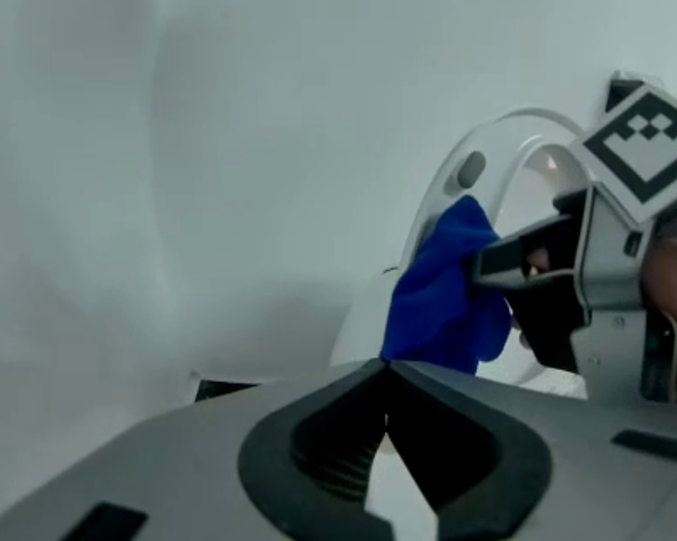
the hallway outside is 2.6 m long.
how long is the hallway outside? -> 2.6 m
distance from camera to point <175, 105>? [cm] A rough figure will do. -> 37
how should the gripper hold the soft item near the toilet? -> pinch a good fold of it firmly so it doesn't slip while wiping.
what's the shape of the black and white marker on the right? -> a flat square
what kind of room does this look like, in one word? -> bathroom
